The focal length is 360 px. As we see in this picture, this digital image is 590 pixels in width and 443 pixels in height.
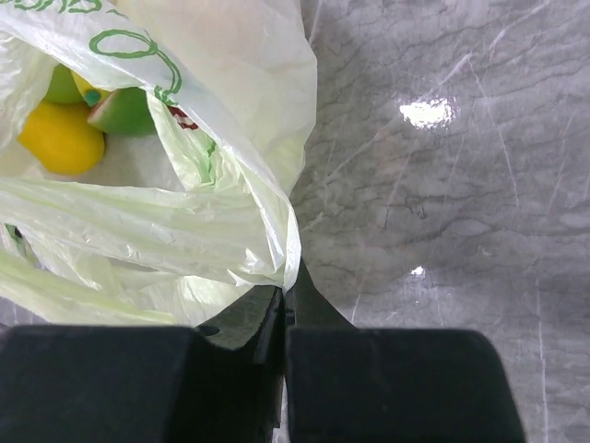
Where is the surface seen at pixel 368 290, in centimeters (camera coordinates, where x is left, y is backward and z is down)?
(-3.6, -20.0, 3.9)

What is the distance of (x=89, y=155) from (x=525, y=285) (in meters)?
0.329

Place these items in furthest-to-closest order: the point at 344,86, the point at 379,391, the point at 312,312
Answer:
the point at 344,86
the point at 312,312
the point at 379,391

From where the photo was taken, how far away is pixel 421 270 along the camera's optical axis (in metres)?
0.182

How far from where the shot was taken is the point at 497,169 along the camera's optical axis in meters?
0.156

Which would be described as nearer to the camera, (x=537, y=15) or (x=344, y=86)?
(x=537, y=15)

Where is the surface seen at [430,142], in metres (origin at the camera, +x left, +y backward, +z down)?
(-0.061, -0.170, -0.036)

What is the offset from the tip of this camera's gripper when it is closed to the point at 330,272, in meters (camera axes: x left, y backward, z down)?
(-0.022, -0.063, 0.013)

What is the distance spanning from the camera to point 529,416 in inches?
6.43

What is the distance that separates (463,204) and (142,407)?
0.537ft

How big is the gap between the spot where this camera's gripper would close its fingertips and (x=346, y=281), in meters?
0.068

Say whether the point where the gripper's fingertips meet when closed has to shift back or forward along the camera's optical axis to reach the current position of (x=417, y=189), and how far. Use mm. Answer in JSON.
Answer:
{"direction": "forward", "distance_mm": 28}

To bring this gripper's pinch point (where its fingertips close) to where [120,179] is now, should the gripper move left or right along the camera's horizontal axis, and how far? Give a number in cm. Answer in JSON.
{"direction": "left", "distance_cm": 15.8}

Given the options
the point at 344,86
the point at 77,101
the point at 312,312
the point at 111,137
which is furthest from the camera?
the point at 111,137

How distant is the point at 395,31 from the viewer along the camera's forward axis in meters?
0.172

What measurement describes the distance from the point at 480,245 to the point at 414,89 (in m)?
0.079

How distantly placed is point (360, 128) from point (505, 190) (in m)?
0.075

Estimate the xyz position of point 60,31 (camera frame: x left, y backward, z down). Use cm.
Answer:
(7.1, -10.5, -5.5)

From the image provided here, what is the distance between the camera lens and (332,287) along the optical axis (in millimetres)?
213

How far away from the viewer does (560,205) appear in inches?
5.73

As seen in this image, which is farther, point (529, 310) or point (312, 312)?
point (529, 310)

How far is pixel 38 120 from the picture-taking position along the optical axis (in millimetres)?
282

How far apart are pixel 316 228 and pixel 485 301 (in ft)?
0.312

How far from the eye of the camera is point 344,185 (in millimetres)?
199

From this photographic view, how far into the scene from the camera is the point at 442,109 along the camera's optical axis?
6.51 inches

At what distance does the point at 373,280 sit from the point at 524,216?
0.259ft
